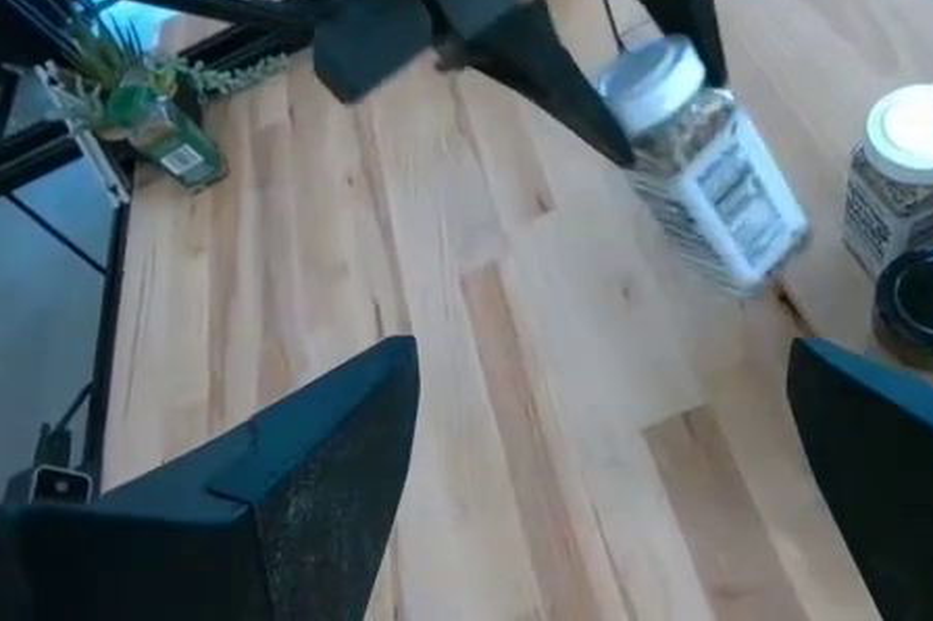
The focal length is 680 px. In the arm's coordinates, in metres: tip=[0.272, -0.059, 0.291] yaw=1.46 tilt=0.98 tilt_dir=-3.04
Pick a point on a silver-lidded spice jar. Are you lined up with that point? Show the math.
Silver-lidded spice jar: pixel (704, 176)
Going straight down, the gripper lands at: (732, 589)
Gap right in the picture ≈ 0.020 m (as if seen from straight overhead; perspective puts the point's pixel left of the landing spot)
Gap up in the picture ≈ 0.117 m
Picture right, in the arm's axes = (cos(yaw), sin(yaw)) = (cos(1.46), sin(1.46)) = (0.111, 0.994)
Picture up, in the arm's axes = (-sin(yaw), cos(yaw)) = (-0.994, 0.111)
Move = gap right × picture right + gap up × picture up = 0.020 × (0.111, 0.994) + 0.117 × (-0.994, 0.111) = (-0.114, 0.033) m
Goal = tip + move = (0.272, -0.059) + (-0.114, 0.033) = (0.158, -0.026) m
Length of the move = √((-0.114)² + 0.033²) = 0.119 m
Lined up (within 0.02 m)? 0.119 ≥ 0.02, so no
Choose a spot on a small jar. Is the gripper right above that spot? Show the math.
Small jar: pixel (913, 182)
Going straight down, the gripper lands at: (732, 589)
Gap right in the picture ≈ 0.105 m
Gap up in the picture ≈ 0.135 m
Picture right, in the arm's axes = (cos(yaw), sin(yaw)) = (cos(1.46), sin(1.46)) = (0.111, 0.994)
Picture up, in the arm's axes = (-sin(yaw), cos(yaw)) = (-0.994, 0.111)
Move = gap right × picture right + gap up × picture up = 0.105 × (0.111, 0.994) + 0.135 × (-0.994, 0.111) = (-0.123, 0.119) m
Goal = tip + move = (0.272, -0.059) + (-0.123, 0.119) = (0.149, 0.060) m
Length of the move = √((-0.123)² + 0.119²) = 0.171 m
Lined up (within 0.02 m)? 0.171 ≥ 0.02, so no
